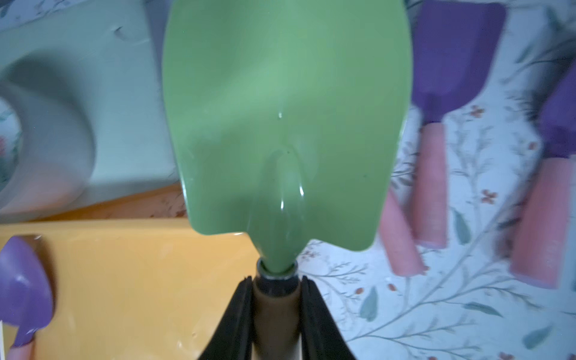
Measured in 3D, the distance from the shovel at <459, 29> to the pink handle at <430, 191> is 13.7 centimeters.
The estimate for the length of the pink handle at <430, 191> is 10.3 centimeters.
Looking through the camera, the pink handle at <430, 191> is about 17.2 centimeters away.
